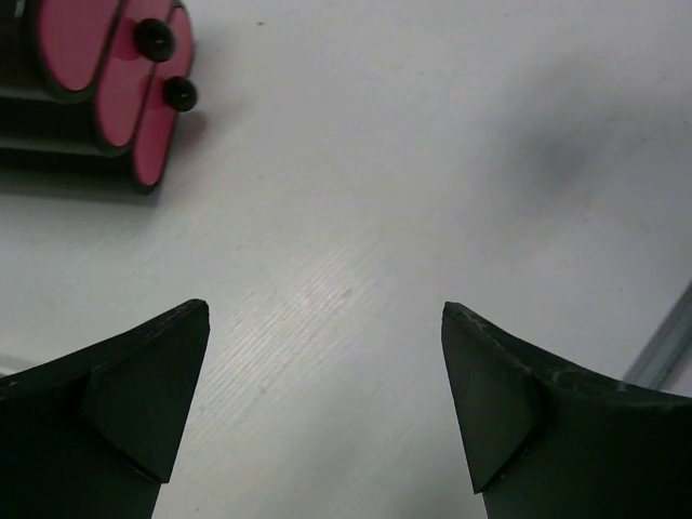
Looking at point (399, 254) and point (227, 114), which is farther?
point (227, 114)

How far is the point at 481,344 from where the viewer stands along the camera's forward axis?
10.6cm

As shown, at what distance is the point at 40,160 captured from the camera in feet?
1.15

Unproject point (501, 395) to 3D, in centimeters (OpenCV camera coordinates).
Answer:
(3.6, 2.9, 9.4)

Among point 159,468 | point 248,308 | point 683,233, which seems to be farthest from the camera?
point 683,233

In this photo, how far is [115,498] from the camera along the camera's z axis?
3.57 inches

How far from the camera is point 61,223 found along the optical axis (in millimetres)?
372

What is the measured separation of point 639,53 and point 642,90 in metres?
0.05

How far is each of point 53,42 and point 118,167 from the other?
4.24 inches

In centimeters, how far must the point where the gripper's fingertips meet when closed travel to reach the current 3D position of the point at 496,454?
7.3

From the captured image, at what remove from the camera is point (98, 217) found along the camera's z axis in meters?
0.38

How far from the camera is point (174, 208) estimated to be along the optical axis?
1.243ft

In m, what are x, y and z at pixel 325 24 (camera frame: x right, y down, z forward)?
(-0.013, -0.256, 0.451)

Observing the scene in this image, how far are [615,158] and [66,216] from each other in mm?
512

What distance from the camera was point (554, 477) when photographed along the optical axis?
7.2 cm

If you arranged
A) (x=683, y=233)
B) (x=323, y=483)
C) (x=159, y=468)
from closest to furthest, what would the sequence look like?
(x=159, y=468) → (x=323, y=483) → (x=683, y=233)

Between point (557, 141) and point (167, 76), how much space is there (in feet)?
1.20

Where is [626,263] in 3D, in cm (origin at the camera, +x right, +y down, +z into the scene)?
(25.3, 0.0, 36.9)

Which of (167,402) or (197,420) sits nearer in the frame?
(167,402)

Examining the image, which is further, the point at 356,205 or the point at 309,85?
the point at 309,85

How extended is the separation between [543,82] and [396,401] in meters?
0.35

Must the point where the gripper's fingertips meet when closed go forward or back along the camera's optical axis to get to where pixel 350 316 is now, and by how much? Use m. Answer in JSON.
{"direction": "forward", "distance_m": 0.201}

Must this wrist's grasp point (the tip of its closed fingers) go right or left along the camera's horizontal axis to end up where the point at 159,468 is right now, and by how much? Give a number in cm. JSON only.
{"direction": "left", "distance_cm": 4.2}

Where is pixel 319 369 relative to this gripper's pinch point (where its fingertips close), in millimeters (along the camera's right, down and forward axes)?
(-9, 67, 187)

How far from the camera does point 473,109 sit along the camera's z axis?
0.42 metres

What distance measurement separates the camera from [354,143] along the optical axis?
1.325ft

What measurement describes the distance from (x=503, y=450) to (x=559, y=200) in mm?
353
